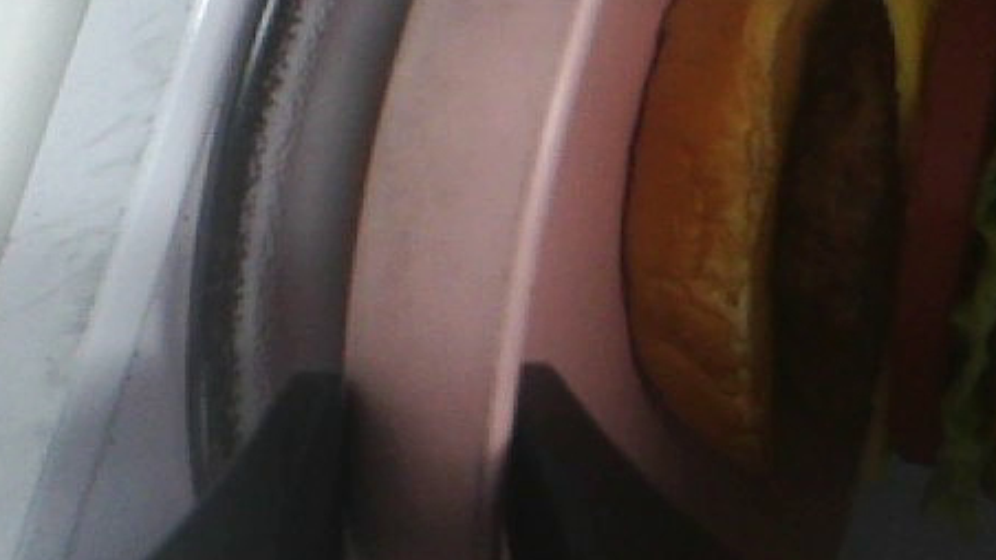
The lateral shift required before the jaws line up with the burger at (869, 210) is 6.2 centimetres right.
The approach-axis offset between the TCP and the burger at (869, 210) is 5.1 centimetres.
